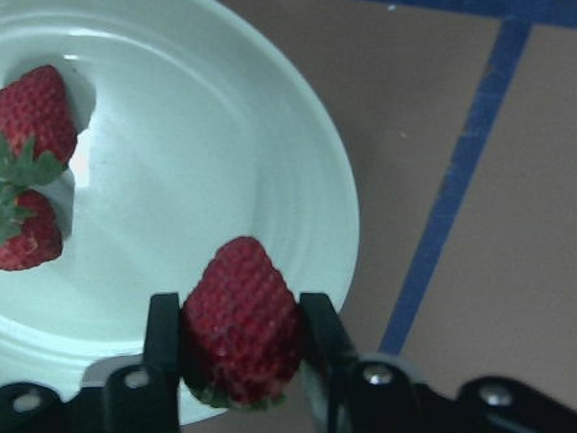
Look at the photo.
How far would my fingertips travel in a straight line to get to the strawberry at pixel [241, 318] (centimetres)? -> 2.8 cm
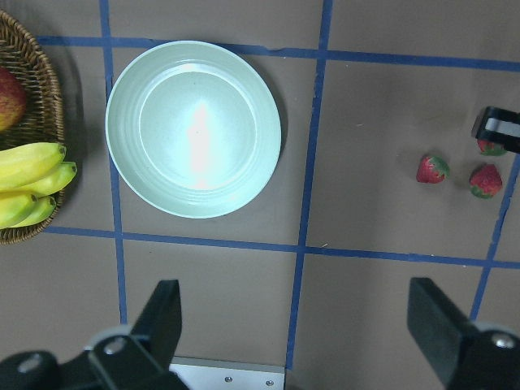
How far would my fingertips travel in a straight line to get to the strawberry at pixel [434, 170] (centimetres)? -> 31.4 cm
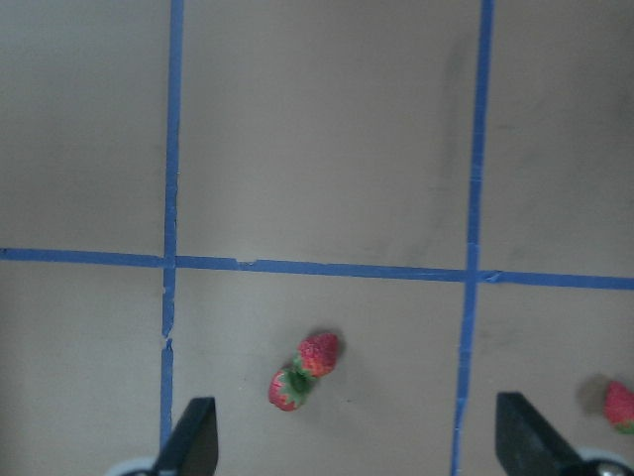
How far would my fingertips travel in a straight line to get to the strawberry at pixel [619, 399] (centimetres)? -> 30.2 cm
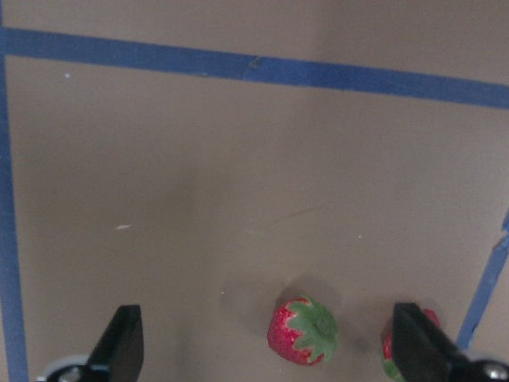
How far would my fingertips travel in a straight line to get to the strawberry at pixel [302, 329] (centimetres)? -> 3.3 cm
